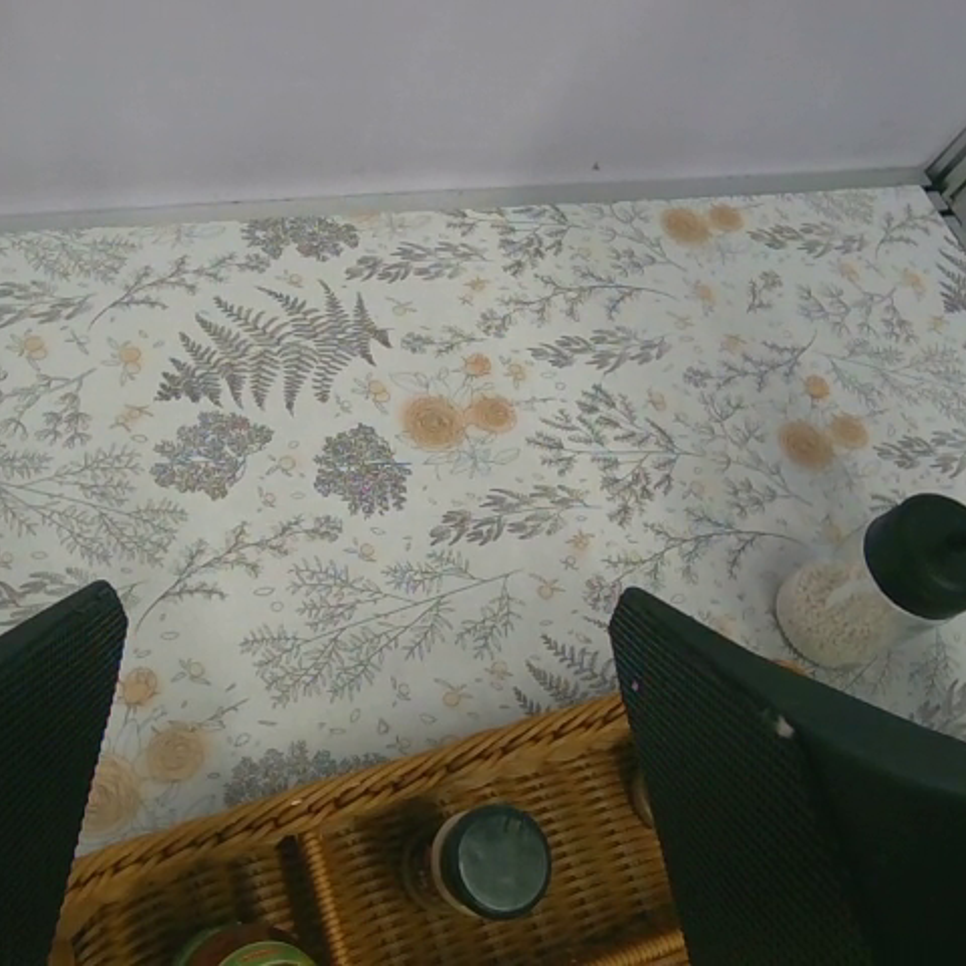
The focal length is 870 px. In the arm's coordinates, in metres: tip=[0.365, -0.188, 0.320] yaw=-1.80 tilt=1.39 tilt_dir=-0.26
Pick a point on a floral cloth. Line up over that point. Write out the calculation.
Floral cloth: pixel (375, 431)
Spot straight below the gripper: (272, 822)
Gap right in the picture ≈ 0.052 m
Gap up in the picture ≈ 0.240 m
Picture right, in the arm's axes = (cos(yaw), sin(yaw)) = (cos(-1.80), sin(-1.80)) = (-0.227, -0.974)
Picture up, in the arm's axes = (-sin(yaw), cos(yaw)) = (0.974, -0.227)
Move = gap right × picture right + gap up × picture up = 0.052 × (-0.227, -0.974) + 0.240 × (0.974, -0.227) = (0.222, -0.105) m
Target = tip + move = (0.365, -0.188) + (0.222, -0.105) = (0.587, -0.293) m
Distance to move = √(0.222² + (-0.105)²) = 0.246 m
Lined up to begin with (within 0.02 m)? 0.246 ≥ 0.02, so no
